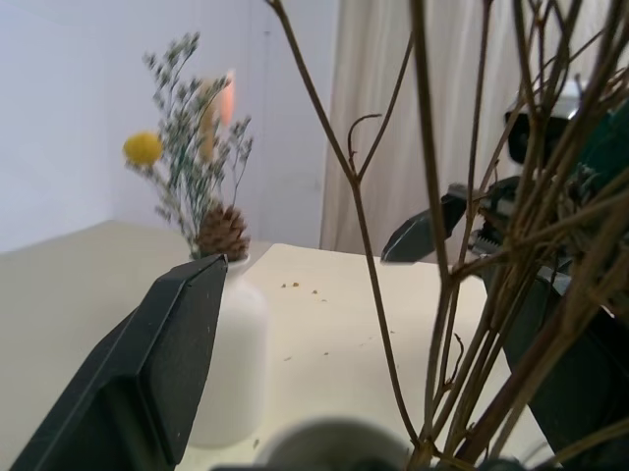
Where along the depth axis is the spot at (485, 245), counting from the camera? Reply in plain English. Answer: By my estimate, the spot at (485, 245) is 23.5 cm from the camera.
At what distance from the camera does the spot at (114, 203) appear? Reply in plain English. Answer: The camera sees the spot at (114, 203) at a depth of 88.0 cm.
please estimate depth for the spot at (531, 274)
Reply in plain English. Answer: By my estimate, the spot at (531, 274) is 9.0 cm from the camera.
